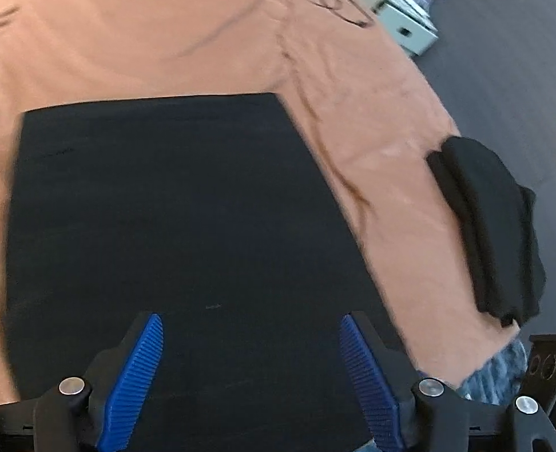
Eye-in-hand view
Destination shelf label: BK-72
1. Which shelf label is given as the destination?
BK-72
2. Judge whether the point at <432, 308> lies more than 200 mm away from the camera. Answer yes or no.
Yes
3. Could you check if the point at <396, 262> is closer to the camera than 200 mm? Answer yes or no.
No
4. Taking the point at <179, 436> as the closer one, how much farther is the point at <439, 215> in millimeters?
322
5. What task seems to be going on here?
Probably folding or laying out cloth
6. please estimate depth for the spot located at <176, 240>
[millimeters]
231
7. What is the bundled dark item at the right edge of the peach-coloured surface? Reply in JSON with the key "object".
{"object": "folded dark cloth"}
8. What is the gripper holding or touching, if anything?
Nothing that can be clearly seen
